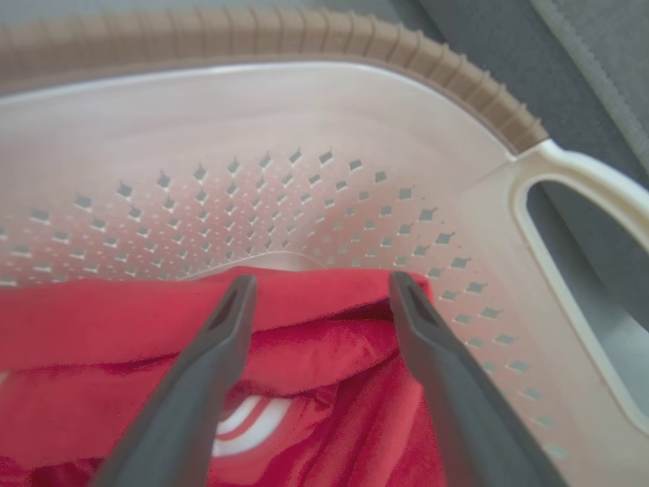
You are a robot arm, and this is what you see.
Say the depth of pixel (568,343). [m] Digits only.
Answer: 0.112
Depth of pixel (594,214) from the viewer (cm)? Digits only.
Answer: 21.8
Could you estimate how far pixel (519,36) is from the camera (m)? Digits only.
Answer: 0.215
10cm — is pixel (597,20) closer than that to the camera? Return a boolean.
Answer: False
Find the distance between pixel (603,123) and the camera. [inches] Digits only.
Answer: 7.7
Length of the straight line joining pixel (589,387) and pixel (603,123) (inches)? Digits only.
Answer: 6.6
